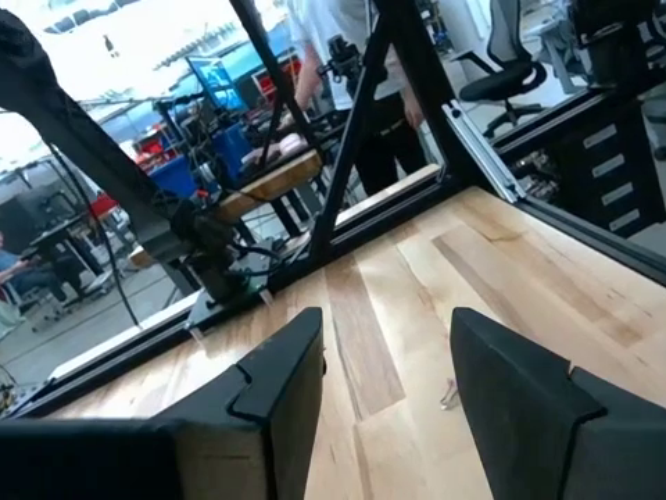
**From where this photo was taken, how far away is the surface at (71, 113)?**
About 47.9 centimeters

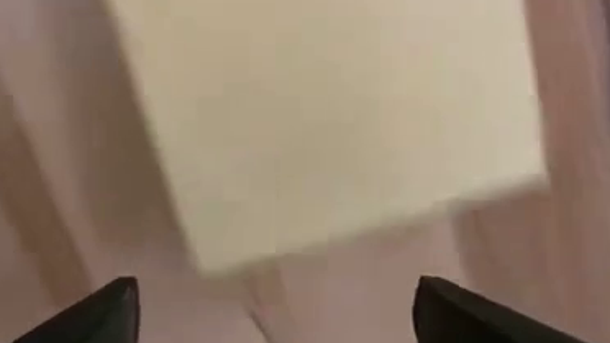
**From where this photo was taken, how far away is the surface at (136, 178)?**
About 12.2 centimeters

